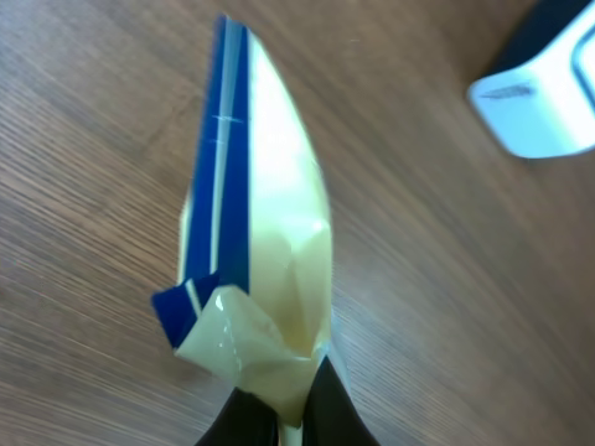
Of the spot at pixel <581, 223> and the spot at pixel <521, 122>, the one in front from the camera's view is the spot at pixel <521, 122>.
